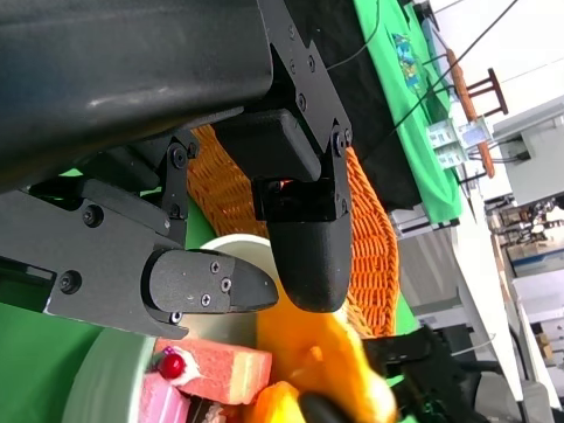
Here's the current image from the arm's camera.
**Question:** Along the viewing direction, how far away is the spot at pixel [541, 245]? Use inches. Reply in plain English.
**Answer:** The z-distance from the camera to the spot at pixel [541, 245] is 195.0 inches.

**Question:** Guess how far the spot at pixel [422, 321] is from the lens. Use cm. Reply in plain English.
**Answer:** The range from the camera to the spot at pixel [422, 321] is 129.3 centimeters.

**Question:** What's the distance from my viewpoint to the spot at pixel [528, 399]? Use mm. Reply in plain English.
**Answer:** The spot at pixel [528, 399] is at a depth of 1757 millimeters.

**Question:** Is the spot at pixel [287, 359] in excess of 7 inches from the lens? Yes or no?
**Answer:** yes

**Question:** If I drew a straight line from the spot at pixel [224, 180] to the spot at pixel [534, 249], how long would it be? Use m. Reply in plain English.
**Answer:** In the real scene, the spot at pixel [224, 180] and the spot at pixel [534, 249] are separated by 5.461 meters, point to point.

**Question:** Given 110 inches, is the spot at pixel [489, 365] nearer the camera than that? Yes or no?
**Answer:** yes

